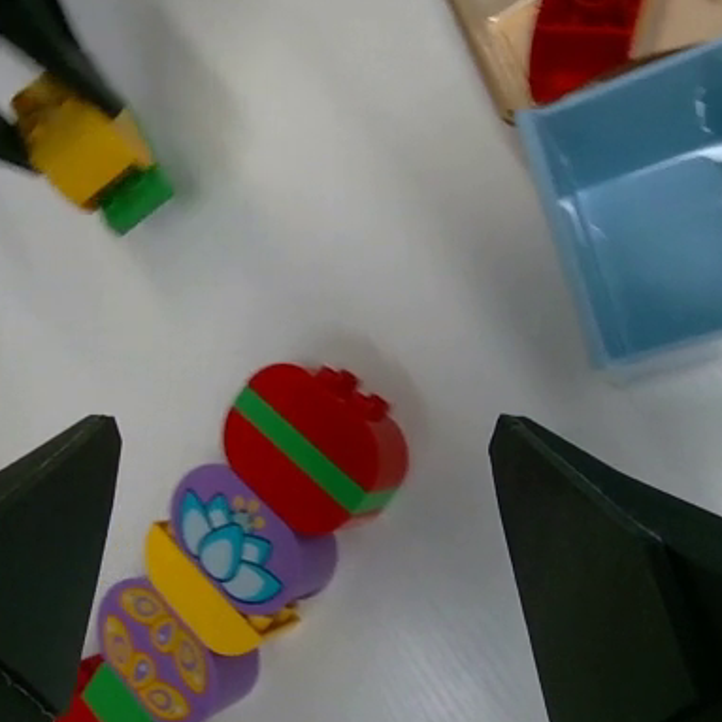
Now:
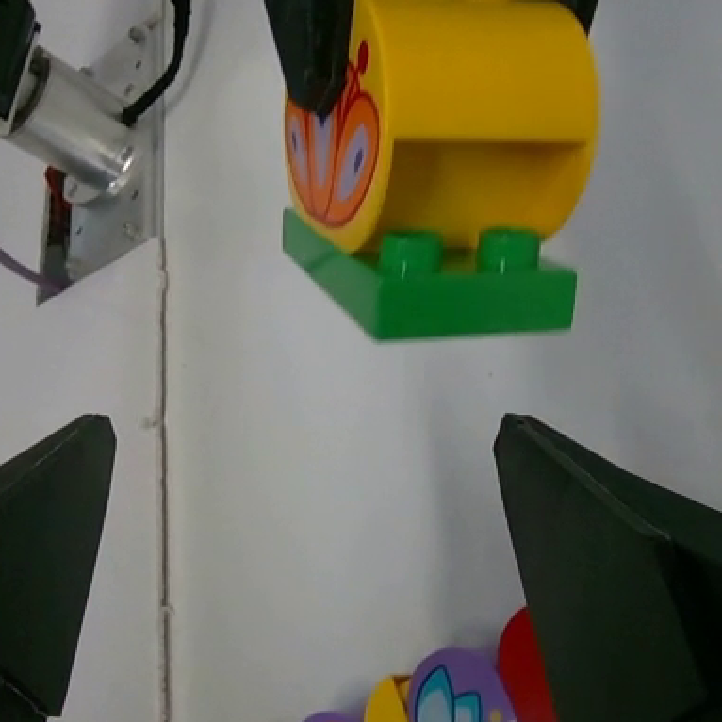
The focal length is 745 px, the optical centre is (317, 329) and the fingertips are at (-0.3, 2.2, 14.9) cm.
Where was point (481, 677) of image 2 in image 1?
[221, 481]
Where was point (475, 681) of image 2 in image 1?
[217, 486]
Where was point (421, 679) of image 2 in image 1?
[177, 509]
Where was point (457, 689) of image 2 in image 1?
[204, 499]
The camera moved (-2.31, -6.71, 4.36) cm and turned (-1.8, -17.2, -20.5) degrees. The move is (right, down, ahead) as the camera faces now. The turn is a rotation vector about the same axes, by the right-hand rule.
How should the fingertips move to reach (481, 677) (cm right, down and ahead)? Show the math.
In image 1: (221, 481)
Lens distortion: small
Without the rotation = (221, 481) rotated by (1.8, 17.2, 20.5) degrees = (399, 453)
Shift in y = 453 - 677 = -224 px
Pixels from centre = 453 - 329 = 124 px
Depth = (focal length * move down - pixels from centre * move ahead) / shift = (745 * (-6.71) - 124 * 4.36) / (-224) = (-4998.95 - 540.64) / (-224) = -5539.59 / (-224) = 24.7 cm
Right of the camera ~ 5.5 cm
Down from the camera ~ 11.7 cm
Offset = (right, down, depth) - fingertips = (5.5, 11.7, 24.7) - (-0.3, 2.2, 14.9) = (5.8, 9.5, 9.8) cm
Between the fingers? no
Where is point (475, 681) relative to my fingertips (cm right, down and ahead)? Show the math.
In image 1: (217, 486)
Lens distortion: small
Without the rotation = (217, 486) rotated by (1.8, 17.2, 20.5) degrees = (393, 456)
Shift in y = 456 - 681 = -225 px
Pixels from centre = 456 - 329 = 127 px
Depth = (focal length * move down - pixels from centre * move ahead) / shift = (745 * (-6.71) - 127 * 4.36) / (-225) = (-4998.95 - 553.72) / (-225) = -5552.67 / (-225) = 24.7 cm
Right of the camera = (x - centre x) * depth / focal length = (475 - 317) * 24.7 / 745 = 5.2 cm
Down from the camera = (y - centre y) * depth / focal length = (681 - 329) * 24.7 / 745 = 11.7 cm
Offset = (right, down, depth) - fingertips = (5.2, 11.7, 24.7) - (-0.3, 2.2, 14.9) = (5.5, 9.5, 9.8) cm
Between the fingers? no
